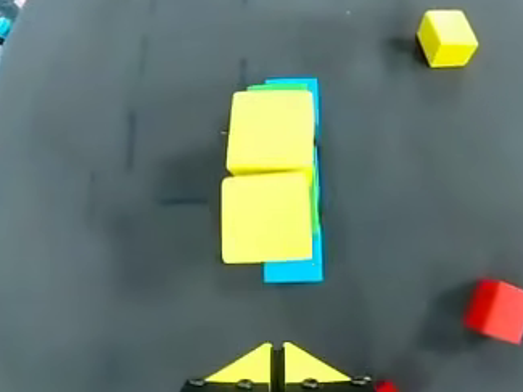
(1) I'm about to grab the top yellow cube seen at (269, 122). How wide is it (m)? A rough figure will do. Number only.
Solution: 0.03
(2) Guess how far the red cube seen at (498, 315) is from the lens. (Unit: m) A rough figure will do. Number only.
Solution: 0.15
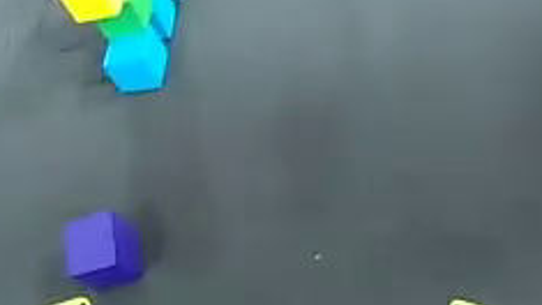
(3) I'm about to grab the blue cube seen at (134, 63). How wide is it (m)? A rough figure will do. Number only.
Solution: 0.04
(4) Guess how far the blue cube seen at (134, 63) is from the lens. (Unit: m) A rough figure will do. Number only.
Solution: 0.29
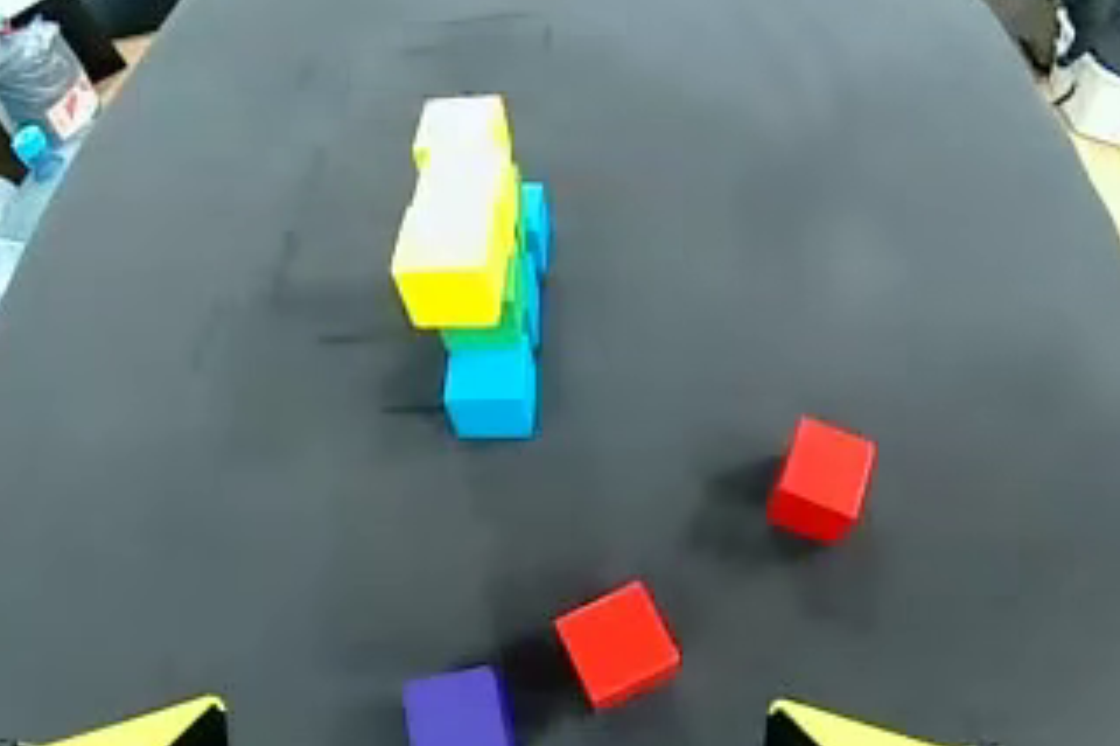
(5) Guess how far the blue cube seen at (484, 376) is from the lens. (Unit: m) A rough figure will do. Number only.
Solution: 0.27
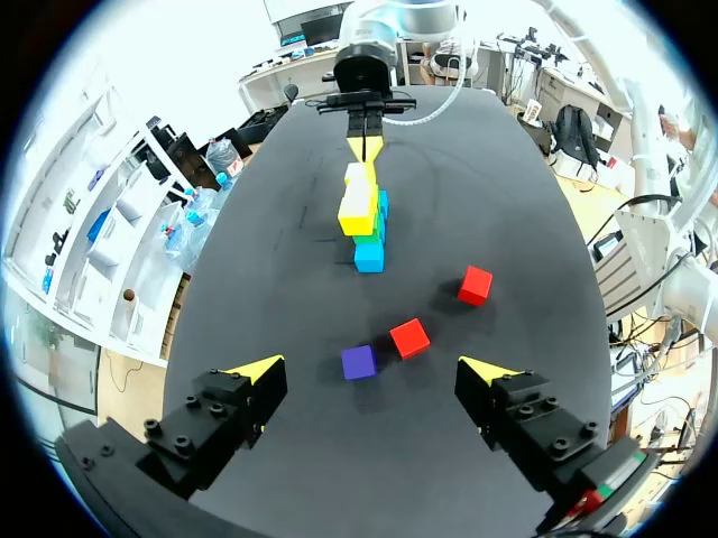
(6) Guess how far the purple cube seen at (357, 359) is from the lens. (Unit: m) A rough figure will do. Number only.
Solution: 0.22
